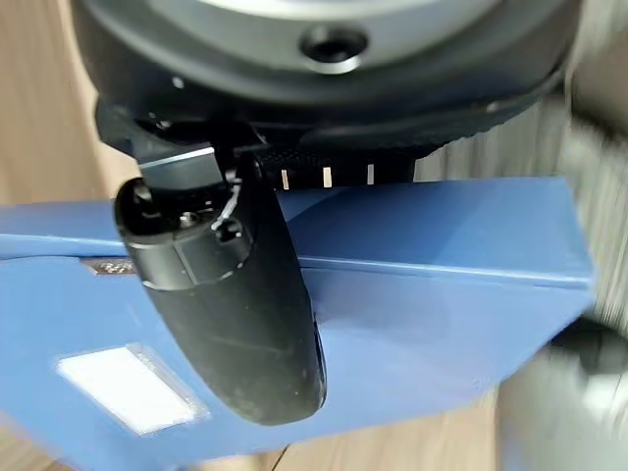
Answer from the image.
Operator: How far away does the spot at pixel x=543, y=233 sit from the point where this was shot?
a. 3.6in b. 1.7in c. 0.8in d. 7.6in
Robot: a
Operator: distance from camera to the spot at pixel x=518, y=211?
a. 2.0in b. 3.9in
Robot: b
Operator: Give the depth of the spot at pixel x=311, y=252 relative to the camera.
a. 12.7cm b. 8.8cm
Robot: b
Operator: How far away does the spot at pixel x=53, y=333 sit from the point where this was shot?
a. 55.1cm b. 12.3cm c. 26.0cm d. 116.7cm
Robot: b
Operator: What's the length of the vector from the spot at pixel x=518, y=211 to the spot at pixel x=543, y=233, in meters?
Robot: 0.011m.
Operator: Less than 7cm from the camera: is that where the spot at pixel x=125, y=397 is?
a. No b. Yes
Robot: a
